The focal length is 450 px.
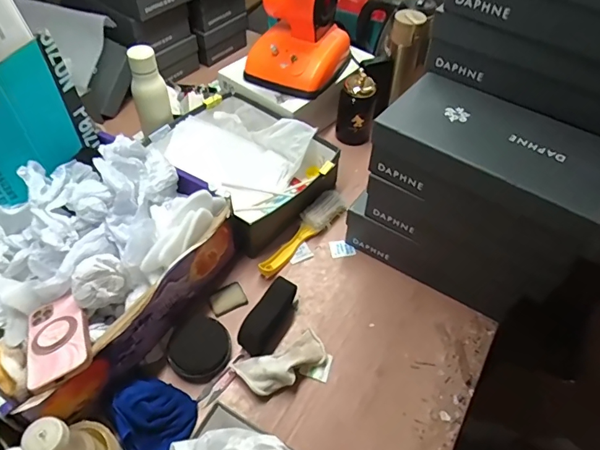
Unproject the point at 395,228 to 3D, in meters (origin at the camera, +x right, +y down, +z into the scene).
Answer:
(0.155, 0.006, 0.732)

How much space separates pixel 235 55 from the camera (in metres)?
1.27

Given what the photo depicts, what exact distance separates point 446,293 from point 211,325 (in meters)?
0.40

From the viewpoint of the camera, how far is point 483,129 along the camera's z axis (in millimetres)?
615

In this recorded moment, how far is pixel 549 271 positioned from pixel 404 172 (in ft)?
0.79

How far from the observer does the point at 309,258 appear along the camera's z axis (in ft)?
2.68

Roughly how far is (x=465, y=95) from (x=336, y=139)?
1.286 feet

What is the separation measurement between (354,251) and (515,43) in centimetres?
41.1

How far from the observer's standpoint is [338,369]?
693mm

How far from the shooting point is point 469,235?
25.49 inches

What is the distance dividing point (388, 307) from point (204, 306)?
0.31 meters

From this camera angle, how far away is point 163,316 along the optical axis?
2.220 feet

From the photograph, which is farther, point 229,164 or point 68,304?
point 229,164

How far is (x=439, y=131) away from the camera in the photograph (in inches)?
25.24

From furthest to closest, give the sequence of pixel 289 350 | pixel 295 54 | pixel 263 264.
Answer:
pixel 295 54 → pixel 263 264 → pixel 289 350

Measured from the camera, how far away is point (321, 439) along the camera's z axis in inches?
24.94

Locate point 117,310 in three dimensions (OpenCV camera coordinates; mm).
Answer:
(-264, 124, 652)

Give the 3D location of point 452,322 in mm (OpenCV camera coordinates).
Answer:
(250, 161, 737)

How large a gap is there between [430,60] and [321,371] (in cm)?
49.9

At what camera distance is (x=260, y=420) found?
0.64 m

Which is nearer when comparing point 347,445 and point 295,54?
point 347,445

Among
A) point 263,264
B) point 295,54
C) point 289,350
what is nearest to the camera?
point 289,350

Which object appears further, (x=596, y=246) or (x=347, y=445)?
(x=596, y=246)
